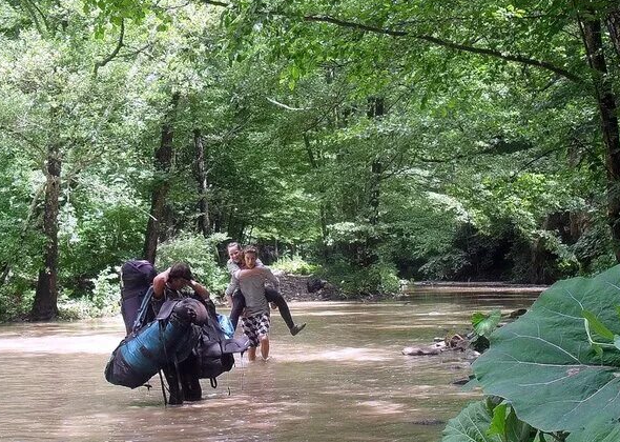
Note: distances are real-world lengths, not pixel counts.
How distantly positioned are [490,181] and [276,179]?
1332 cm

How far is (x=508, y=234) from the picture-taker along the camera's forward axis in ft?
128

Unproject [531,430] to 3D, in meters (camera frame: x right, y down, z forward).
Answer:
(0.72, 0.68, 2.47)

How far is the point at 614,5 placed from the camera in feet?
19.3

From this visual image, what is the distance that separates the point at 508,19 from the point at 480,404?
653 cm

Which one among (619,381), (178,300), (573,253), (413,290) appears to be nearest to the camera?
(619,381)

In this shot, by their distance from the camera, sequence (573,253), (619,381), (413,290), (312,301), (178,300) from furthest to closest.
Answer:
(413,290)
(312,301)
(573,253)
(178,300)
(619,381)

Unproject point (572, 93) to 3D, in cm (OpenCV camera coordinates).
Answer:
(246, -120, 710)

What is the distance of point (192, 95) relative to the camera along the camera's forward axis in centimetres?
2243

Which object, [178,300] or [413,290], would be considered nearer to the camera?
[178,300]

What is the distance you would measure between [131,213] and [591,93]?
19.6m

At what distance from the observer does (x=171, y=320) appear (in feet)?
21.5

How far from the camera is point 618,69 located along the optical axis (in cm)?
698

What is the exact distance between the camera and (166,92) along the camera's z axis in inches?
857

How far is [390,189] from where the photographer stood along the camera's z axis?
25.8 meters

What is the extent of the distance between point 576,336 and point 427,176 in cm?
2342

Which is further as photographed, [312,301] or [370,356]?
[312,301]

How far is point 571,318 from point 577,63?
545cm

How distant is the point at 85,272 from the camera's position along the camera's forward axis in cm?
2365

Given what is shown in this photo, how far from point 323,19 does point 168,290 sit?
3107mm

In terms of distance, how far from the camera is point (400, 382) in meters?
7.67

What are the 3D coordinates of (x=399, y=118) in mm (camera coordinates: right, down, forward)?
(2622, -2989, 22101)

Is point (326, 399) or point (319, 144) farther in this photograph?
point (319, 144)
